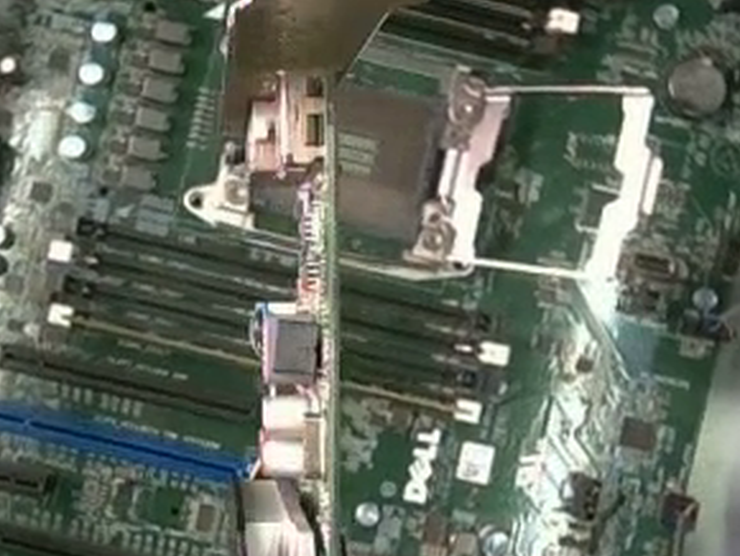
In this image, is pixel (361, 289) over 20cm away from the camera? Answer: Yes
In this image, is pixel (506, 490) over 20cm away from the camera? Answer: Yes
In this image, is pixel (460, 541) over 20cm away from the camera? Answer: Yes
